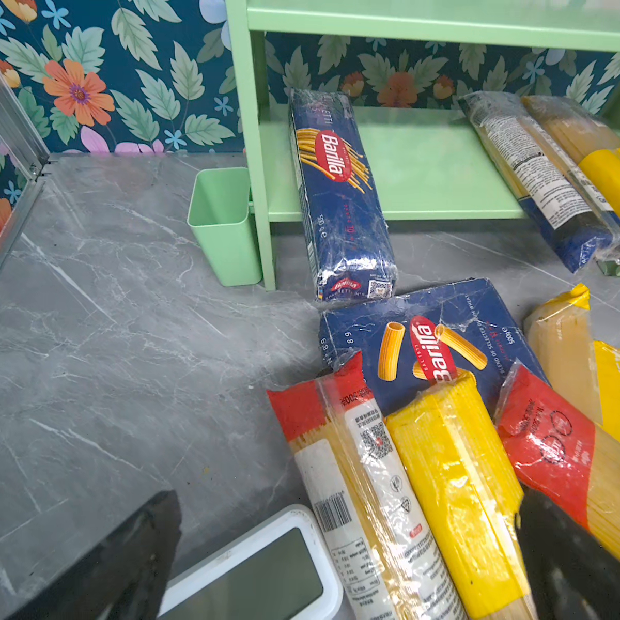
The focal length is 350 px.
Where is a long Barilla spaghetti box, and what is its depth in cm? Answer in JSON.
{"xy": [349, 248], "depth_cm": 26.5}
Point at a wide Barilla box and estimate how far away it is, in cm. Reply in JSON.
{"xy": [421, 334], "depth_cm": 35.3}
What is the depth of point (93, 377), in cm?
36.4
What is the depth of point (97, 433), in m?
0.335
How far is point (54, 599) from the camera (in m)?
0.061
